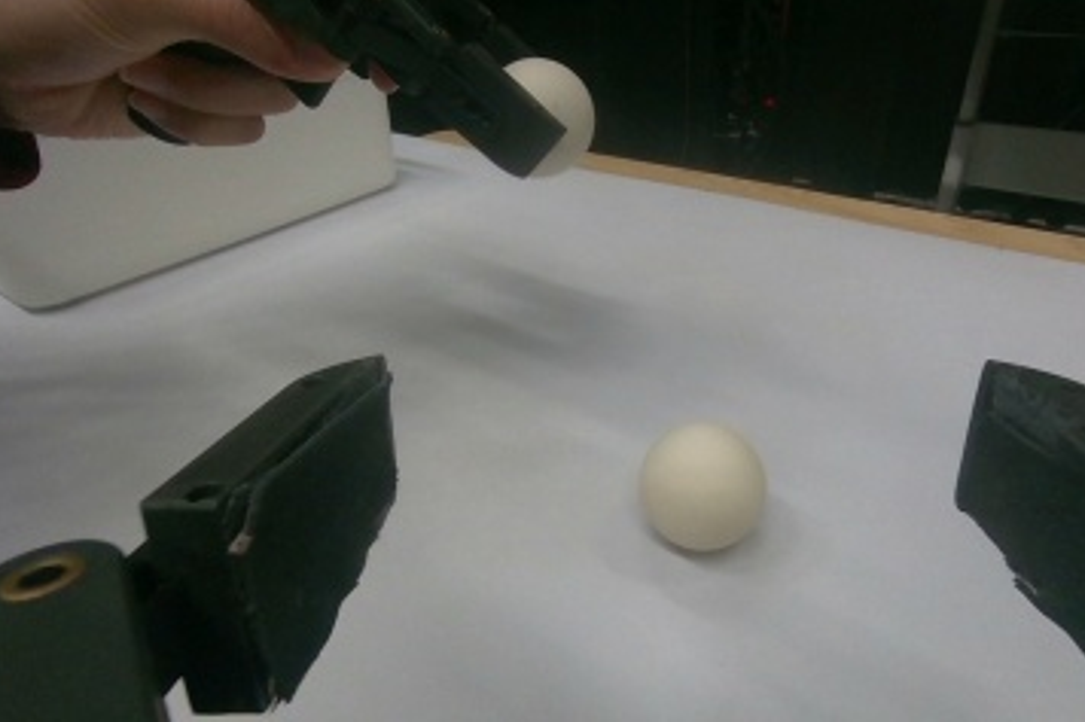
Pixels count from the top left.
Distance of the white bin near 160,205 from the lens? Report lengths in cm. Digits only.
39.0
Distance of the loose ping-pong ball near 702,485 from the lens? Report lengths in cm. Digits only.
19.4
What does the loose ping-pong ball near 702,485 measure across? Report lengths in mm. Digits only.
39
